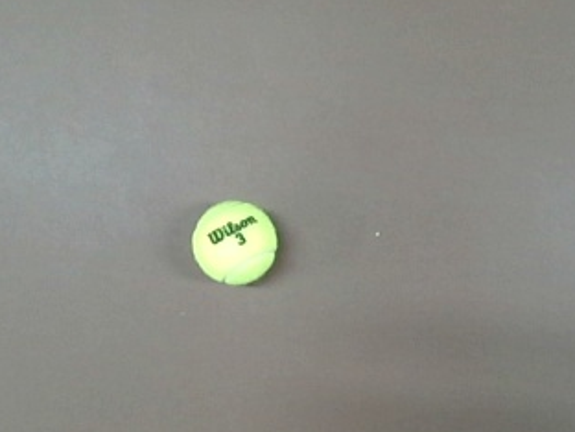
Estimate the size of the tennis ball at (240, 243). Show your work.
True span ≈ 6.8 cm
Opposite edges: (192, 243), (277, 243)
Span in the image = 277 − 192 = 85 px
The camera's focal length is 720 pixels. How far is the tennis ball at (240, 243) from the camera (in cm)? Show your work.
Distance = focal length × true span ÷ span in the image = 720 × 6.8 ÷ 85 = 57.6 cm
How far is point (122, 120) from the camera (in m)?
0.62
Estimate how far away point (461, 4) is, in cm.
62.3
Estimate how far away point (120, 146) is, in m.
0.62
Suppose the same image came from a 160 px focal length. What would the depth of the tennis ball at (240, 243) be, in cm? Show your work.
Distance = focal length × true span ÷ span in the image = 160 × 6.8 ÷ 85 = 12.8 cm
